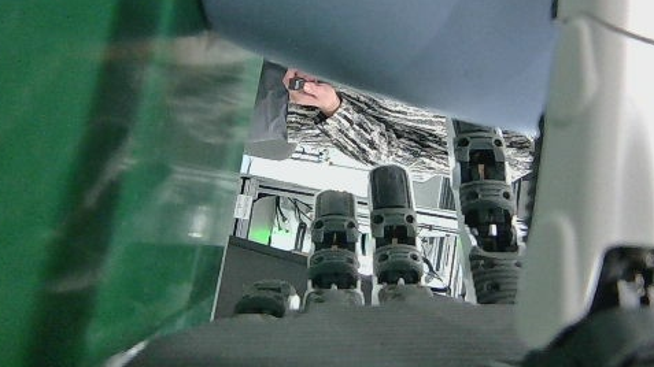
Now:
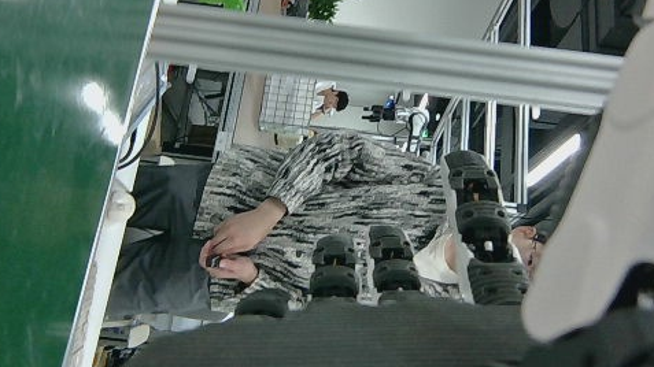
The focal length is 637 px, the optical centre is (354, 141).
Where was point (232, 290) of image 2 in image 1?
[313, 119]
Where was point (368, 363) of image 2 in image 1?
moved
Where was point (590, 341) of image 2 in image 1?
on the gripper
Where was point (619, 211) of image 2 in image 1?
moved
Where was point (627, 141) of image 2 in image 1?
moved
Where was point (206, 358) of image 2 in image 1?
on the gripper
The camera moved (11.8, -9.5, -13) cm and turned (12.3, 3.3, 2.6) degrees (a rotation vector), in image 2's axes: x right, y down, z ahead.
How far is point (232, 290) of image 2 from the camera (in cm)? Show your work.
Same point in image 1: (313, 119)
Lens distortion: small
With the camera's turn undone = (313, 119) rotated by (-12.3, -3.3, -2.6) degrees = (277, 260)
Disparity in x = 277 - 232 = 45 px
Pixels from centre = 277 - 354 = -77 px
Depth = (focal length × move right - pixels from centre × move ahead) / disparity = (637 × 11.8 - (-77) × (-13)) / 45 = (7516.6 - 1001) / 45 = 6515.6 / 45 = 144.8 cm
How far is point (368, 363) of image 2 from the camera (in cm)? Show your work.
Same point in image 1: it moved, so can't triangulate
Depth ≈ 12.0 cm
